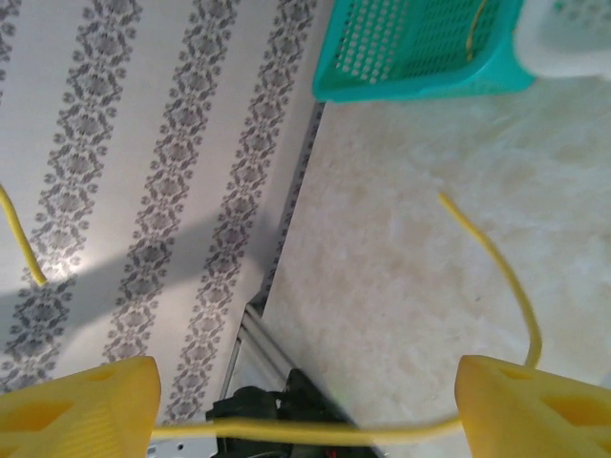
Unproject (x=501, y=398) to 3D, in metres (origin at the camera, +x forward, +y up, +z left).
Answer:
(0.074, -0.033, -0.039)

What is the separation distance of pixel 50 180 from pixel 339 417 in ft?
1.71

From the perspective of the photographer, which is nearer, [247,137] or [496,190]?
[496,190]

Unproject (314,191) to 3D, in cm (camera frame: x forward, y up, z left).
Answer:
(62.3, 6.9, -1.5)

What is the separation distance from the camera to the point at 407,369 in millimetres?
397

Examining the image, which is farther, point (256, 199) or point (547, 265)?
point (256, 199)

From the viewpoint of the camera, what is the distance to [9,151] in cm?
51.1

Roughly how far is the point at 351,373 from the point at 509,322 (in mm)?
212

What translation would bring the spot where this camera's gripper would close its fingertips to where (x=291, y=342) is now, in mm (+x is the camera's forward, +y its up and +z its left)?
(498, -136, 23)

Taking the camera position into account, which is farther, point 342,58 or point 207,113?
point 207,113

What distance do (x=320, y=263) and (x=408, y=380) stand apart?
222mm

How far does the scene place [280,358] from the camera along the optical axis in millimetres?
610

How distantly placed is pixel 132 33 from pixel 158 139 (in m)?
0.15

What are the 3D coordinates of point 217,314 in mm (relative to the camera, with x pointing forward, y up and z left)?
(725, -157, 171)

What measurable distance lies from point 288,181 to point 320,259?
222 mm

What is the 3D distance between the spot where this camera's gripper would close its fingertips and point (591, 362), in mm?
273

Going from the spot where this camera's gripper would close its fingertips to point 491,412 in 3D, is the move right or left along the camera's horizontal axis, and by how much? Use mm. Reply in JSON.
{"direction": "right", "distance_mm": 38}

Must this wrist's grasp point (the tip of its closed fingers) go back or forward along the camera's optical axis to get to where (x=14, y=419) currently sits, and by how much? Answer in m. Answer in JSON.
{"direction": "back", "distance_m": 0.026}

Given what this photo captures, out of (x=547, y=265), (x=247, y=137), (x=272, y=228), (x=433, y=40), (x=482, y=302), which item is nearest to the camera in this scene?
(x=547, y=265)

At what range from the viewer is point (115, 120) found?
565 mm

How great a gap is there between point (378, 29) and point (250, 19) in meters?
0.26

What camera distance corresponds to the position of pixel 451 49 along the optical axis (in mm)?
425

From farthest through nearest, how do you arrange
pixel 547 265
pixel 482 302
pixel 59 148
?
pixel 59 148
pixel 482 302
pixel 547 265

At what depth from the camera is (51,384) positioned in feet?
0.25

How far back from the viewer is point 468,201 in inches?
14.79

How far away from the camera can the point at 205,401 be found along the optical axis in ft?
2.48

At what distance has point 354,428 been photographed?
443 millimetres
